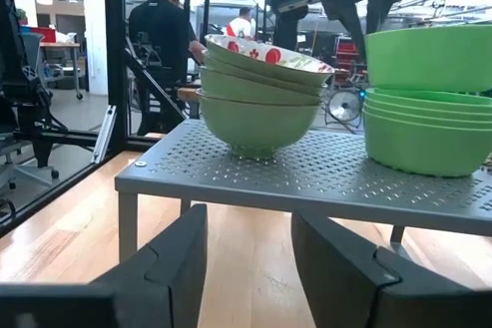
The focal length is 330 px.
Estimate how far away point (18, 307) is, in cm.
3.5
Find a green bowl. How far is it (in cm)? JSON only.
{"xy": [451, 59], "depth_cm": 27.3}
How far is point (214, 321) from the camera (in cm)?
32.7
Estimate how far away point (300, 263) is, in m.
0.09
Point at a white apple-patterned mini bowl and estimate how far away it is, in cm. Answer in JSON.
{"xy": [282, 69], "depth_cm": 26.4}
